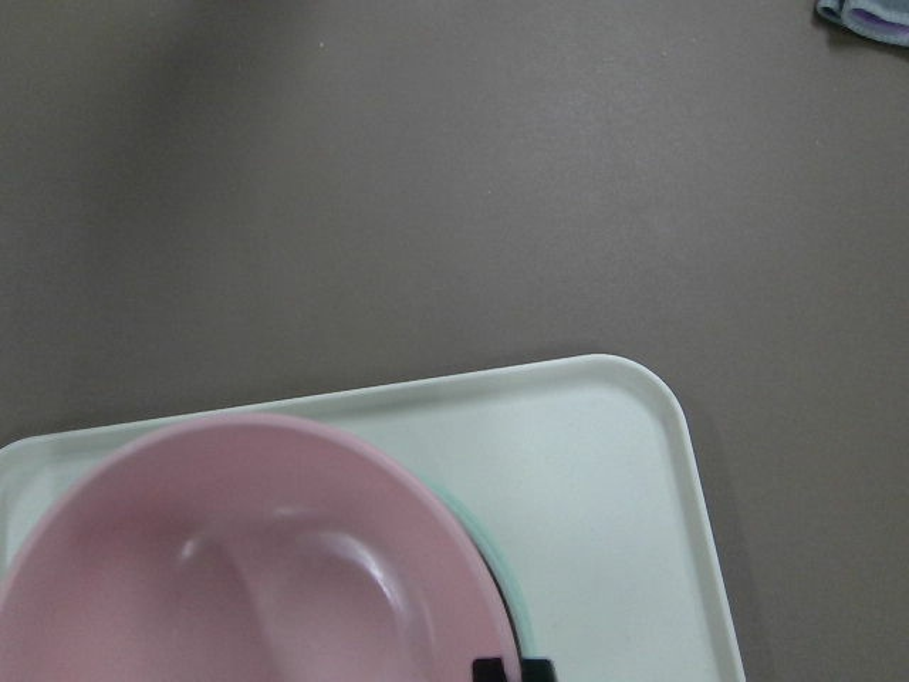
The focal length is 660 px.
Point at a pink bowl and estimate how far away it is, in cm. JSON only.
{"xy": [250, 547], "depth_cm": 22.3}
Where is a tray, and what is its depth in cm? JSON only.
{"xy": [560, 461], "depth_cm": 27.7}
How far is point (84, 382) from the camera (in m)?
0.30
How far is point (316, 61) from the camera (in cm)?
33.8
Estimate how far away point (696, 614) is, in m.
0.26
